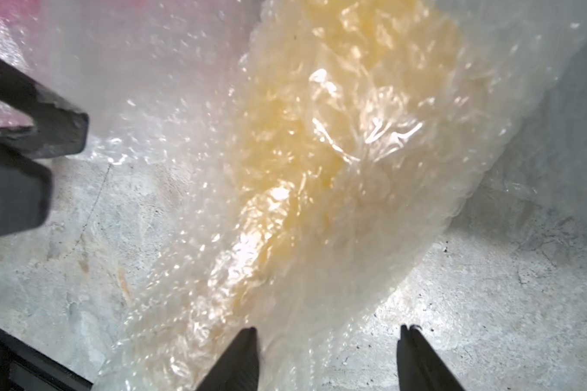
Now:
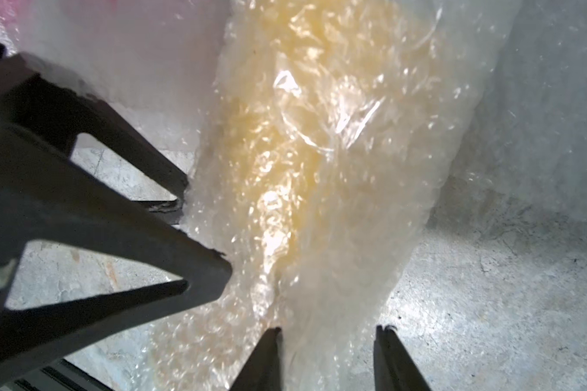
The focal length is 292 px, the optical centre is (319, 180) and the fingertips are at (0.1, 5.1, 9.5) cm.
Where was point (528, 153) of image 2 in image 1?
[573, 164]
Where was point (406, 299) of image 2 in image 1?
[439, 311]
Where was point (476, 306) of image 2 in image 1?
[512, 319]
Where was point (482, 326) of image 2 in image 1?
[519, 339]
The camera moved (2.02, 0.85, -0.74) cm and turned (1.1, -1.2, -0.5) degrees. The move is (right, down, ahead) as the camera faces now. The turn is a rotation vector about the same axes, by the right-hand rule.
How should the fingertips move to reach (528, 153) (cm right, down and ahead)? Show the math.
In image 1: (573, 164)
Lens distortion: small
Without the rotation = (573, 164) rotated by (-1.1, 1.2, 0.5) degrees = (584, 172)
Shift in x = 584 - 528 = 56 px
Pixels from centre = 584 - 319 = 265 px
Depth = (focal length · move right - pixels from centre · move ahead) / shift = (292 · 2.02 - 265 · (-0.74)) / 56 = (589.84 - (-196.1)) / 56 = 785.94 / 56 = 14.0 cm
Right of the camera = (x - centre x) · depth / focal length = (528 - 319) · 14.0 / 292 = 10.0 cm
Down from the camera = (y - centre y) · depth / focal length = (153 - 180) · 14.0 / 292 = -1.3 cm
Offset = (right, down, depth) - fingertips = (10.0, -1.3, 14.0) - (0.1, 5.1, 9.5) = (9.9, -6.4, 4.5) cm
Would the fingertips close on that exact spot? no
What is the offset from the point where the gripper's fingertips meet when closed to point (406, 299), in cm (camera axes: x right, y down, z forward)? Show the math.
In image 1: (439, 311)
Lens distortion: small
Without the rotation = (439, 311) rotated by (-1.1, 1.2, 0.5) degrees = (446, 320)
Shift in x = 446 - 406 = 40 px
Pixels from centre = 446 - 319 = 127 px
Depth = (focal length · move right - pixels from centre · move ahead) / shift = (292 · 2.02 - 127 · (-0.74)) / 40 = (589.84 - (-93.98)) / 40 = 683.82 / 40 = 17.1 cm
Right of the camera ≈ 5.1 cm
Down from the camera ≈ 6.5 cm
Offset = (right, down, depth) - fingertips = (5.1, 6.5, 17.1) - (0.1, 5.1, 9.5) = (5.0, 1.4, 7.6) cm
Would the fingertips close on that exact spot? no
